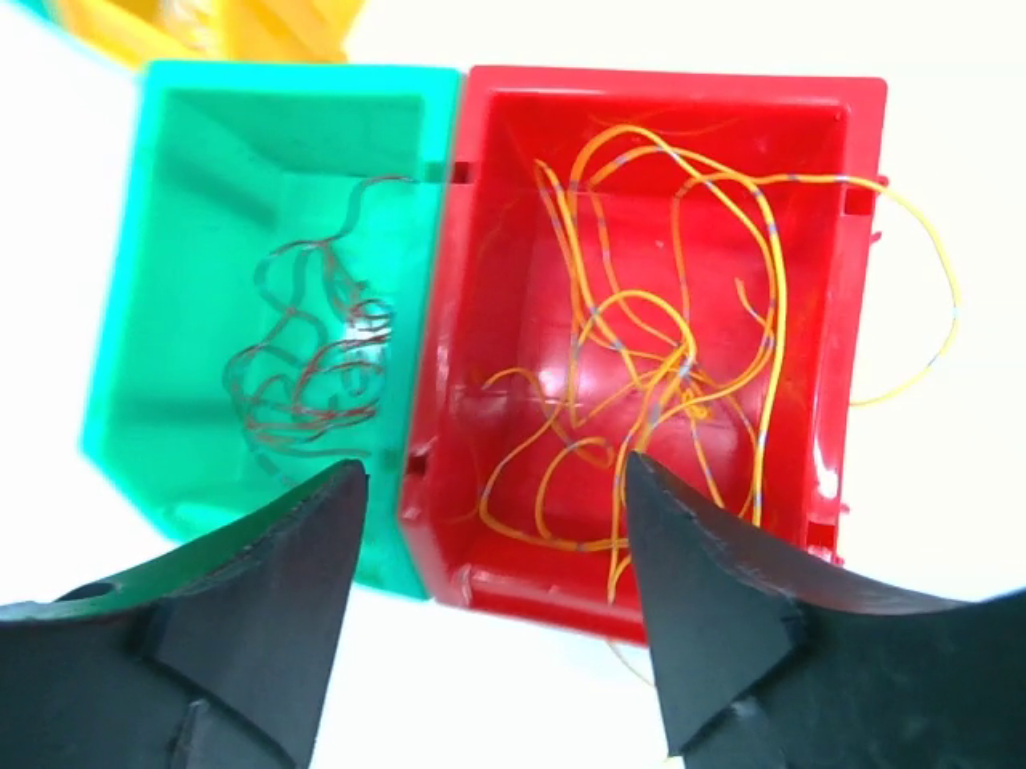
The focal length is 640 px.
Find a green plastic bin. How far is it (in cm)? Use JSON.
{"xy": [254, 152], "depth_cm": 26.5}
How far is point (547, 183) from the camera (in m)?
0.243
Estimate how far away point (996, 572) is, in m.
0.225
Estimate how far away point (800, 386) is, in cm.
18.2
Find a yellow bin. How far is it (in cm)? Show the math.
Location: (137, 32)
Edges: (74, 34), (347, 34)
Size in the image = 347 − 74 = 273 px
True size ≈ 12.5 cm
Depth = focal length × true size / size in the image = 640 × 12.5 / 273 = 29.3 cm
